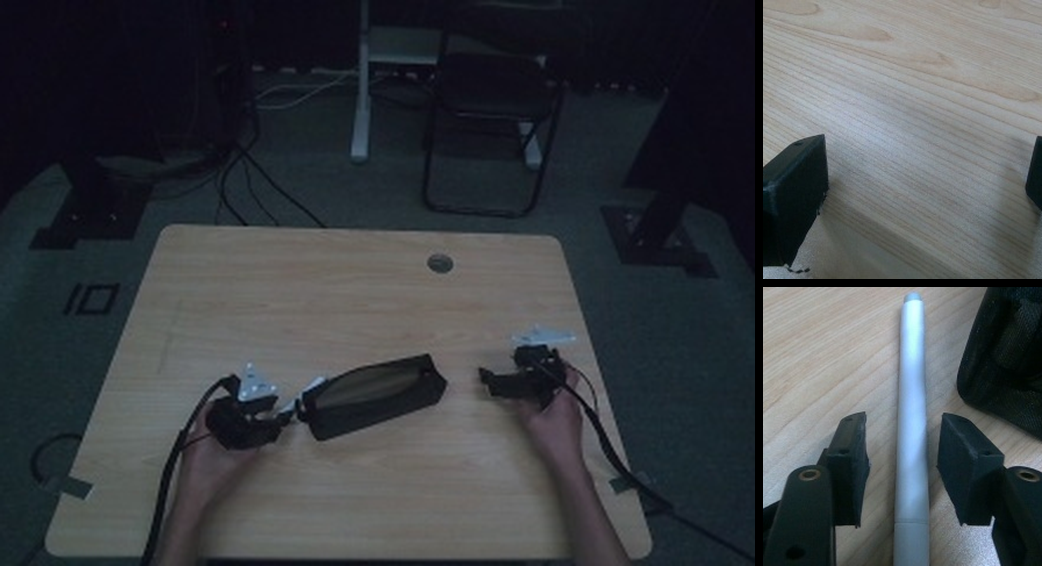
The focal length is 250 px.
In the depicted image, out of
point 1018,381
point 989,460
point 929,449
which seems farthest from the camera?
point 929,449

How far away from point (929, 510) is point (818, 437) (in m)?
0.06

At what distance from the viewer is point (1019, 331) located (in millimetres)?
78

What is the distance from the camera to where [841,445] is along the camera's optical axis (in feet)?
0.24

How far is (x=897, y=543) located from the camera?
0.09 m

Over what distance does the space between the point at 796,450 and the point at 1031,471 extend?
9.1cm

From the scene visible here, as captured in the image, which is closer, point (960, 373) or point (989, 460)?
point (989, 460)

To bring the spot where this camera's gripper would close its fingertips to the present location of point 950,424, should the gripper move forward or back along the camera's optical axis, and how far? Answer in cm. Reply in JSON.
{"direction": "back", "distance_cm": 2.6}

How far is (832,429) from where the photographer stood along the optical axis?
115mm

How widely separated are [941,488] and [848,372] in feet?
0.24

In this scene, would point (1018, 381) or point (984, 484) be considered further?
point (1018, 381)

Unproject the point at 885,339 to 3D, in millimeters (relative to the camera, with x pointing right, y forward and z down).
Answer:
(-10, 138, -48)

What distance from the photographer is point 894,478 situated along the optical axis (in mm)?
108

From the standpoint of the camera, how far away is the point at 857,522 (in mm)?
77

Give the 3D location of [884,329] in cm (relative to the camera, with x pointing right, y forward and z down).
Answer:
(-1.0, 14.1, -5.5)

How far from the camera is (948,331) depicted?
14.4 centimetres

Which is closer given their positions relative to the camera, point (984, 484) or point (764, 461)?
point (984, 484)

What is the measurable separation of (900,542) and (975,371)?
0.07m

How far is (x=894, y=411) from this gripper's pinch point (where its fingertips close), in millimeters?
17

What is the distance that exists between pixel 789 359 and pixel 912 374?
0.216 feet

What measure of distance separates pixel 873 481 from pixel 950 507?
0.03 meters

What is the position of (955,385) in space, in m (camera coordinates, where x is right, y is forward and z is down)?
(0.026, 0.130, -0.021)

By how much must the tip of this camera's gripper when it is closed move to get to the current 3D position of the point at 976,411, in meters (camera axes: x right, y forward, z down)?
(0.036, 0.011, -0.015)

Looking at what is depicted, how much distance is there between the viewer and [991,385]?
0.347 ft

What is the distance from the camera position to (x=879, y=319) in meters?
0.14

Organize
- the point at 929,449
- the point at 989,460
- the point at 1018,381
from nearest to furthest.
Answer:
the point at 989,460 < the point at 1018,381 < the point at 929,449

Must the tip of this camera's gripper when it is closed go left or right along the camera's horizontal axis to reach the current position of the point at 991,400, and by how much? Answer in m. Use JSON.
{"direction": "right", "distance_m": 0.039}
